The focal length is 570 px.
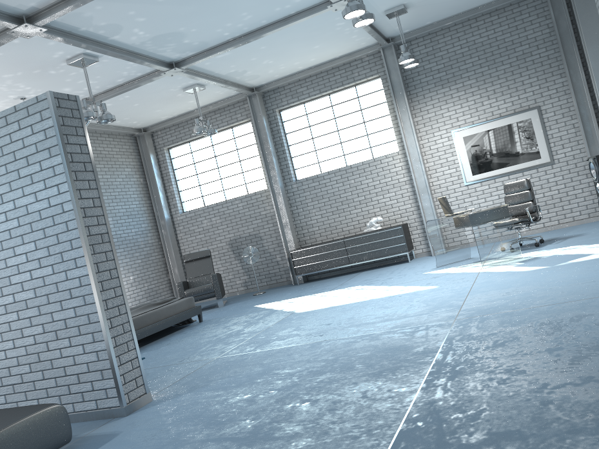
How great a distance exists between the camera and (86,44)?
23.0 ft

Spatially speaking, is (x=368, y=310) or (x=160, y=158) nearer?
(x=368, y=310)

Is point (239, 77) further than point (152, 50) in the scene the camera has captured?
Yes

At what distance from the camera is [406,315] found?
17.9ft

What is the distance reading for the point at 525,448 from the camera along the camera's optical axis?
225cm

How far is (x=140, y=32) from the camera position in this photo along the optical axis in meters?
7.33

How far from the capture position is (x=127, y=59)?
783cm

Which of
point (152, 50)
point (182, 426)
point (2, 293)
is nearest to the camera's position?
point (182, 426)

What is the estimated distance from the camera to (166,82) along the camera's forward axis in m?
9.66

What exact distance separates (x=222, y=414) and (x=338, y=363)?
994 millimetres

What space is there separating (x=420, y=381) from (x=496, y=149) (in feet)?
24.5

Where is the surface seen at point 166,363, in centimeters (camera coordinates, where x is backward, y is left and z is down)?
(-604, 141, 147)

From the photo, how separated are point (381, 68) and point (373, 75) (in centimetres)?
20

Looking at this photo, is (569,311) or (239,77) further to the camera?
(239,77)

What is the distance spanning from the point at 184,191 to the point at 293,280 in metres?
3.33

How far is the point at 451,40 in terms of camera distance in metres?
10.1

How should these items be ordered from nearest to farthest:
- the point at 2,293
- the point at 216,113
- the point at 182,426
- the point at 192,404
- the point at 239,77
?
the point at 182,426
the point at 192,404
the point at 2,293
the point at 239,77
the point at 216,113

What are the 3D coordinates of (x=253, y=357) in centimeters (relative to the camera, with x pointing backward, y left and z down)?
(-526, 42, 122)

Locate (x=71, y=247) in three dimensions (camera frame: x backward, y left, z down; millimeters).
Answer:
(-4307, 1720, 170)

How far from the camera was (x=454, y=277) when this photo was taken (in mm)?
7090

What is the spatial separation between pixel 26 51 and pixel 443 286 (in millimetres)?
5834

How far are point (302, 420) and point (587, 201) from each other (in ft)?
26.4

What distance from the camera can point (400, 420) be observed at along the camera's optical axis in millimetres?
2845
